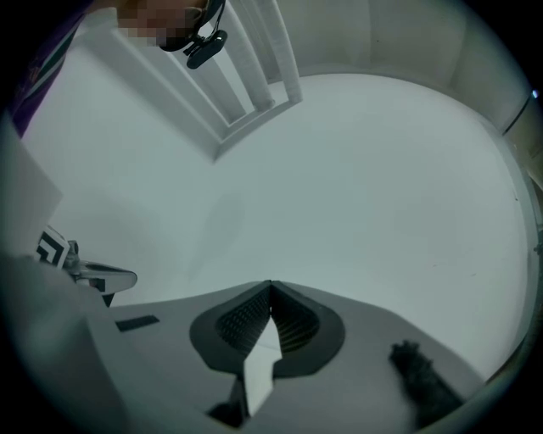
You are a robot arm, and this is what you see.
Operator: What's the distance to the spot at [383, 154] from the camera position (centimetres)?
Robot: Looks like 38 cm.
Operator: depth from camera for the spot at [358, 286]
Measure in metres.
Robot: Roughly 0.28 m.
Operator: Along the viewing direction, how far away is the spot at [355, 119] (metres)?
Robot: Approximately 0.47 m.
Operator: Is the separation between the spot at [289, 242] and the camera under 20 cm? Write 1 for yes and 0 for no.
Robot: 0
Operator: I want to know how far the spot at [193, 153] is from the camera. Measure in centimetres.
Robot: Looks like 58 cm.
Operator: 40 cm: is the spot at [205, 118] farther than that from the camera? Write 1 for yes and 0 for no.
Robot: 1
